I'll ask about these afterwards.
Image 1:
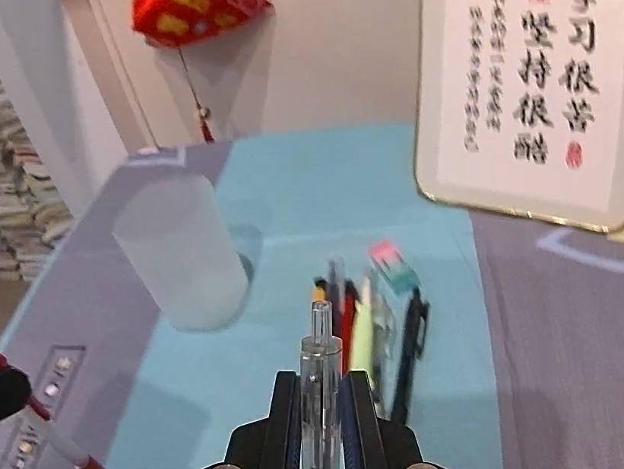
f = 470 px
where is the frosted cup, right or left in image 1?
left
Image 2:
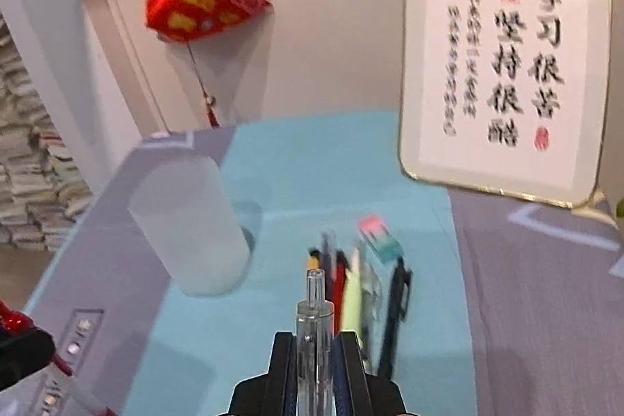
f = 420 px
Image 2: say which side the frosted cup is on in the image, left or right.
left
